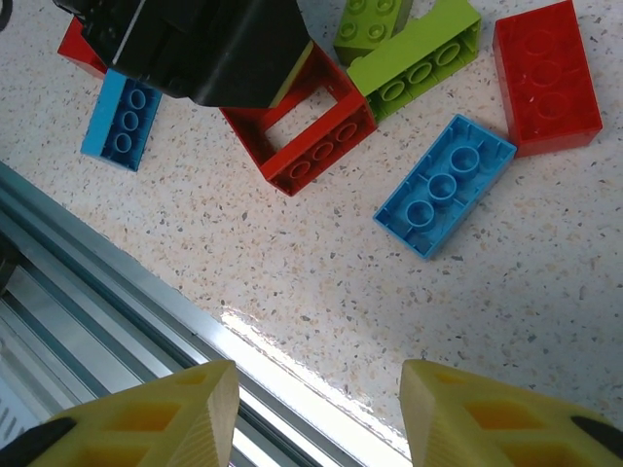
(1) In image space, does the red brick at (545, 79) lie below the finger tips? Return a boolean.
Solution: False.
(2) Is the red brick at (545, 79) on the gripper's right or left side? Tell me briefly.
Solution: Right.
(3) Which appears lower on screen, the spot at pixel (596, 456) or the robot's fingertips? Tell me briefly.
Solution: In the image, the spot at pixel (596, 456) appears lower than the robot's fingertips.
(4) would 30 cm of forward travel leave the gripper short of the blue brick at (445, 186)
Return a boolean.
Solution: False
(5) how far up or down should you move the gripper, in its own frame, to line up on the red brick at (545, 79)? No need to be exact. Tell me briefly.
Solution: Offset is 6 cm up.
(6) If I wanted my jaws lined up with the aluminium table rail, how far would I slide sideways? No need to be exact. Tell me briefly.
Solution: Just about 14 cm left.
